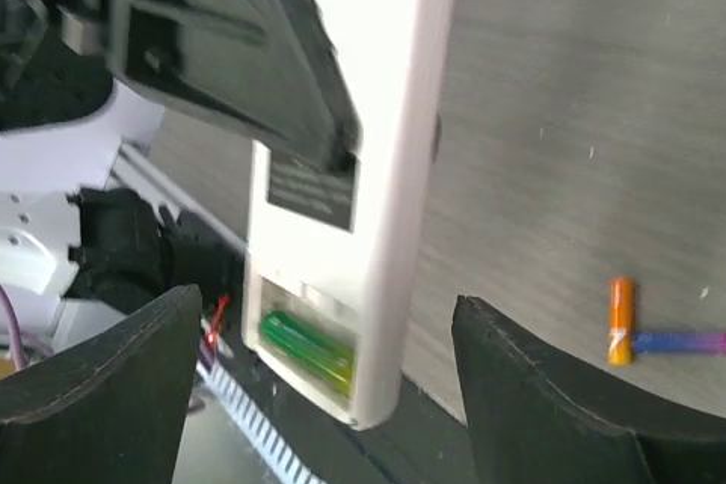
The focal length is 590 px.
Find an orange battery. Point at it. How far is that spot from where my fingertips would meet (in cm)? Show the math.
Where the fingertips would meet: at (324, 307), depth ~ 14.9 cm
Orange battery: at (622, 320), depth ~ 28.8 cm
Ahead = object depth - fingertip depth = 28.8 - 14.9 = 13.9 cm
Right of the fingertips ~ 14.3 cm
Down from the fingertips ~ 2.3 cm
Distance = sqrt(ahead**2 + right**2 + down**2) = sqrt(13.9**2 + 14.3**2 + 2.3**2) = 20.1 cm
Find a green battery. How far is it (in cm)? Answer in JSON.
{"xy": [304, 346], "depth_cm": 15.4}
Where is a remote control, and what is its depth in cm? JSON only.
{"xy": [364, 177], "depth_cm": 12.8}
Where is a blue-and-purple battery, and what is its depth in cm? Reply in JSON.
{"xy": [673, 344], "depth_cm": 27.1}
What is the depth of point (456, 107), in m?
0.40
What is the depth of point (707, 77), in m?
0.29
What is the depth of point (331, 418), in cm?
41.6
